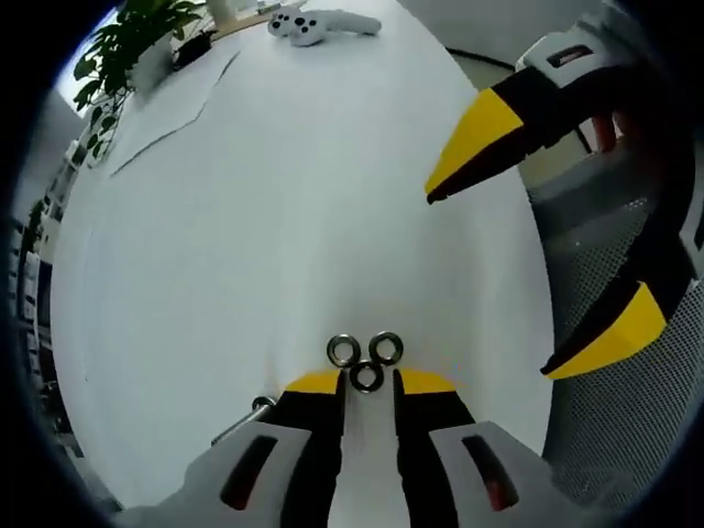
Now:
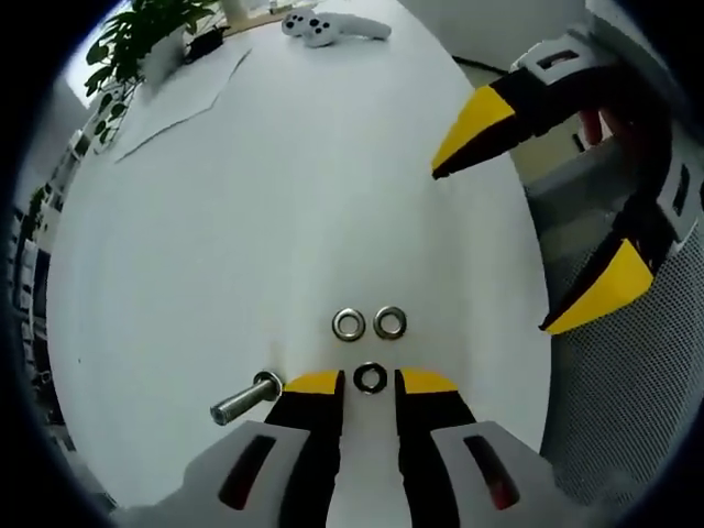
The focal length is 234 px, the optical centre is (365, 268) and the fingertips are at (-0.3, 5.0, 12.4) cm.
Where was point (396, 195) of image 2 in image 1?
[392, 211]
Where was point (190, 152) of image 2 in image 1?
[182, 164]
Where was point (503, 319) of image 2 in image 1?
[504, 333]
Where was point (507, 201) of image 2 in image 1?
[510, 210]
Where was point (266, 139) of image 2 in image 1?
[256, 149]
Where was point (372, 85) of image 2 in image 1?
[364, 87]
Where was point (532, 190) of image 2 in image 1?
[537, 195]
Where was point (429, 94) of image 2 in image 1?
[425, 94]
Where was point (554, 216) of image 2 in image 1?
[560, 223]
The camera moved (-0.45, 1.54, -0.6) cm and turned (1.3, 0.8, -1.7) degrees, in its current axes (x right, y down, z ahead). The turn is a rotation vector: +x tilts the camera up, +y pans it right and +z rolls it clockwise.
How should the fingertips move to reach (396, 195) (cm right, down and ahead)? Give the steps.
In image 1: (392, 211)
Lens distortion: small
Without the rotation = (392, 211) rotated by (-1.3, -0.8, 1.7) degrees = (390, 217)
Disparity in y = 217 - 195 = 22 px
Pixels from centre = 217 - 268 = -51 px
Depth = (focal length · move down - pixels from centre · move ahead) / disparity = (234 · 1.54 - (-51) · (-0.6)) / 22 = (360.36 - 30.6) / 22 = 329.76 / 22 = 15.0 cm
Right of the camera ≈ 2.1 cm
Down from the camera ≈ -4.9 cm
From the fingertips = (right, down, depth) - fingertips = (2.1, -4.9, 15.0) - (-0.3, 5.0, 12.4) = (2.4, -9.9, 2.6) cm
Between the fingers? no
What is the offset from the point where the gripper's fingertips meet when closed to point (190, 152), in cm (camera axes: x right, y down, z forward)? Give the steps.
In image 1: (182, 164)
Lens distortion: too large to triangulate
Estimated depth ≈ 17.4 cm
Right of the camera ≈ -18.7 cm
Down from the camera ≈ -12.4 cm
From the fingertips = (right, down, depth) - fingertips = (-18.7, -12.4, 17.4) - (-0.3, 5.0, 12.4) = (-18.4, -17.4, 5.0) cm
Between the fingers? no
